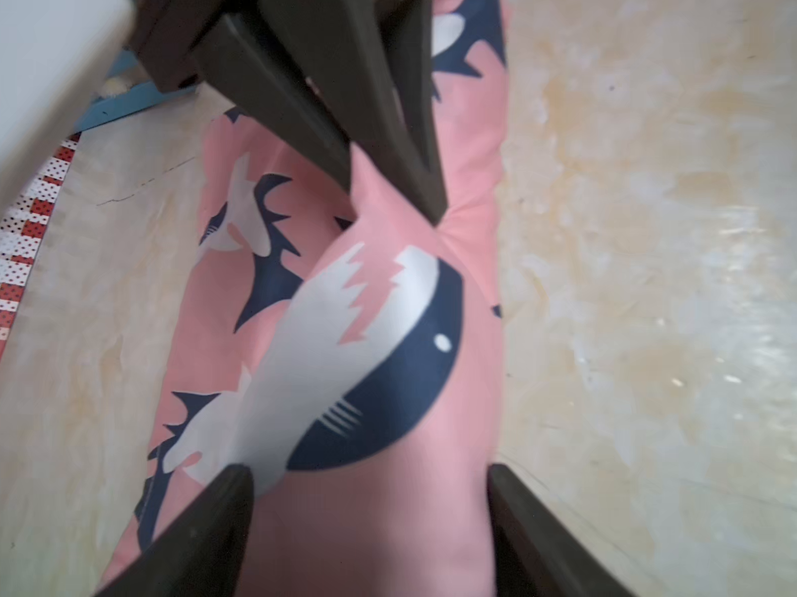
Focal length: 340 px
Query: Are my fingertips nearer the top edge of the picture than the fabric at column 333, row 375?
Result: no
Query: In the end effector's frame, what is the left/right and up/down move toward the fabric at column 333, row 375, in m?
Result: 0.007 metres to the left, 0.031 metres up
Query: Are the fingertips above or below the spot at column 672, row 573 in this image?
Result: above
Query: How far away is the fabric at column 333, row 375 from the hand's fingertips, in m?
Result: 0.032 metres
